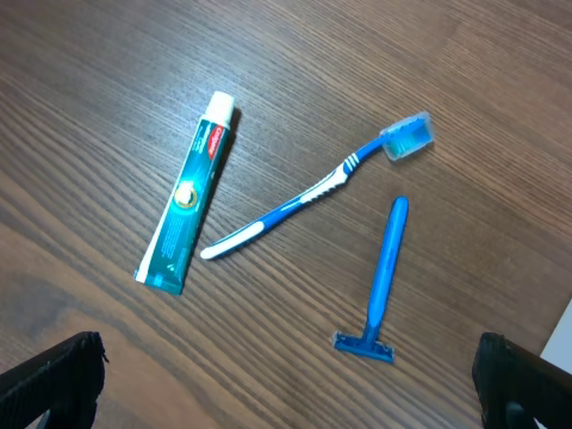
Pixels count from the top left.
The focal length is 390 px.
With a left-right mirroring error, which side of the gripper would the teal toothpaste tube at x=187, y=196 show up on in the camera image, left or right?
a. right b. left
Answer: a. right
To centre the teal toothpaste tube at x=187, y=196 by trimming the frame, which side should I trim, right or left?
a. left b. right
Answer: b. right
